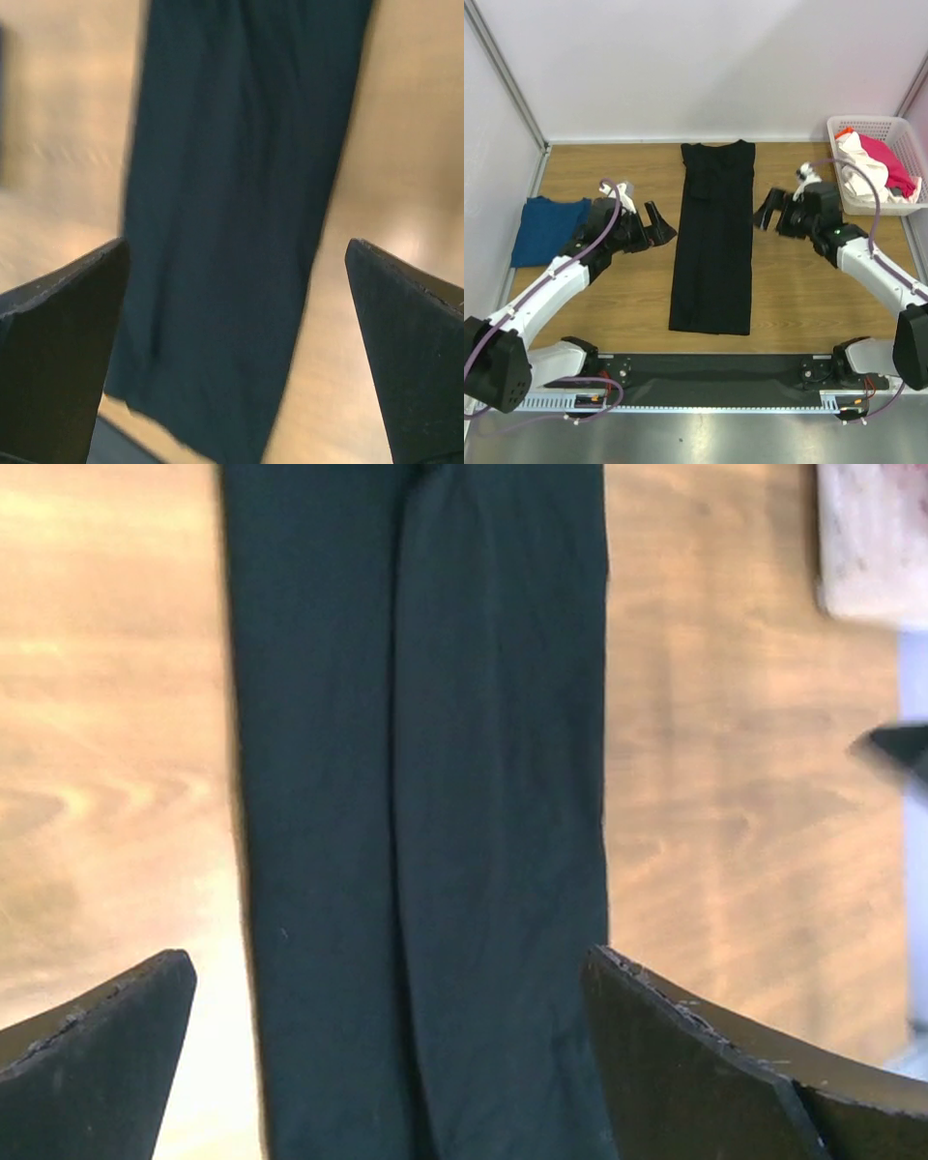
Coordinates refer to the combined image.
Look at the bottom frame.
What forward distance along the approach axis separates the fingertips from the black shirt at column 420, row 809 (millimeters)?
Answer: About 141 mm along the axis.
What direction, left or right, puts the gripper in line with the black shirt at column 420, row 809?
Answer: Pretty sure it's right.
